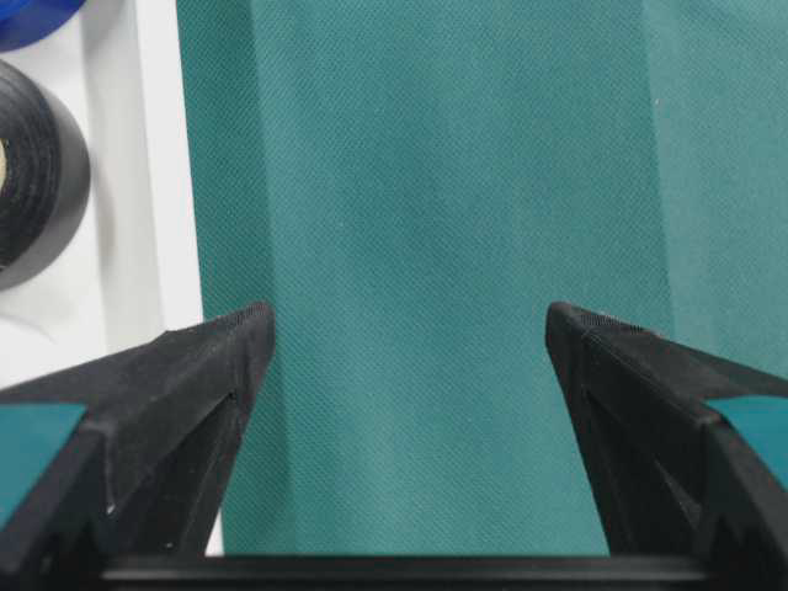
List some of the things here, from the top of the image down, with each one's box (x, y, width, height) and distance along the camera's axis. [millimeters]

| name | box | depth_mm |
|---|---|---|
| white tray | [0, 0, 202, 388] | 237 |
| black tape roll | [0, 60, 90, 229] | 220 |

